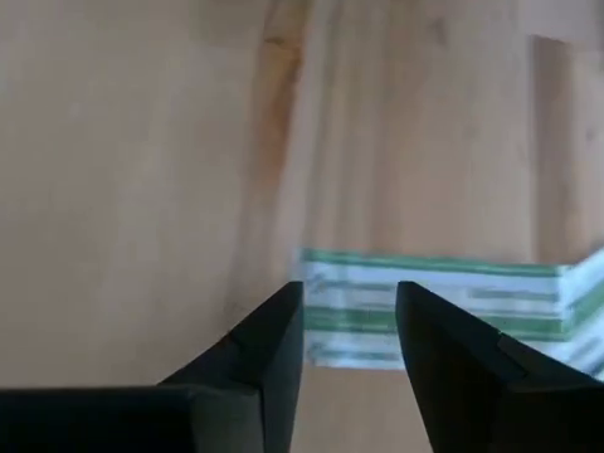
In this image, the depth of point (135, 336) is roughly 0.113m.
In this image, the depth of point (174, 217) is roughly 0.124m.
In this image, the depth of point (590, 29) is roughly 0.166m.
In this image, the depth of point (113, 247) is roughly 0.119m.
